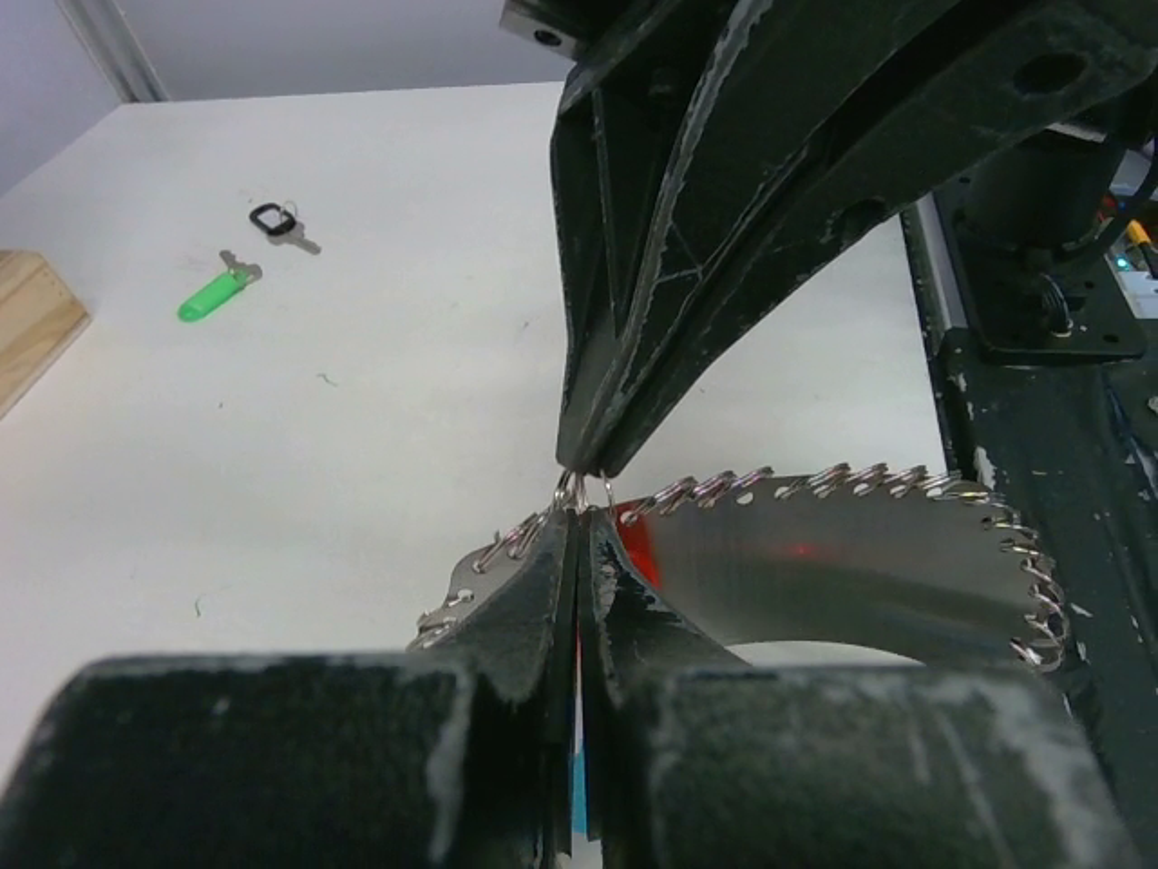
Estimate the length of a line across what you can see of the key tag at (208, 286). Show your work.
Real size ≈ 4.9 cm
Edges: (179, 307), (243, 263)
Apparent size = √((243 − 179)² + (307 − 263)²) = 78 px
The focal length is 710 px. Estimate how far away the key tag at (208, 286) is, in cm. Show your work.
Distance from the camera = focal length × real size ÷ apparent size = 710 × 4.9 ÷ 78 = 44.6 cm
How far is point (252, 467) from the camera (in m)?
0.345
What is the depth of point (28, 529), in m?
0.335
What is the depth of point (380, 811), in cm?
3.3
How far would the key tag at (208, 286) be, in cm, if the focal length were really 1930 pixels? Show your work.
Distance from the camera = focal length × real size ÷ apparent size = 1930 × 4.9 ÷ 78 = 121.2 cm
